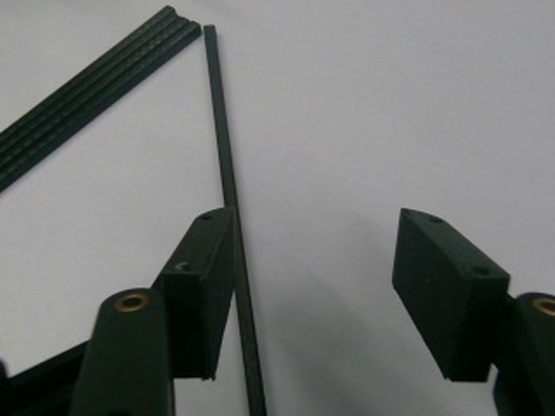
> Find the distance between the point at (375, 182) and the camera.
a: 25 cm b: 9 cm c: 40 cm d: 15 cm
d: 15 cm
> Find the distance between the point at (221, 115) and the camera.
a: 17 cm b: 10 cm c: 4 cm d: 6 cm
a: 17 cm
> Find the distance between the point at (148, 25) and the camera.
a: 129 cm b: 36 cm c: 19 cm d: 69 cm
c: 19 cm
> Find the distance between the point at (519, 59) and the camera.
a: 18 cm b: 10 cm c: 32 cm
a: 18 cm
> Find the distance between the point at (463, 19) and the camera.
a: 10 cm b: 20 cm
b: 20 cm
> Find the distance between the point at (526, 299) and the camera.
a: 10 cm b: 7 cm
b: 7 cm
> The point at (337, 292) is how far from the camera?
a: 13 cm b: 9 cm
a: 13 cm
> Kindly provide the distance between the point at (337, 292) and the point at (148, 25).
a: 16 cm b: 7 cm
a: 16 cm
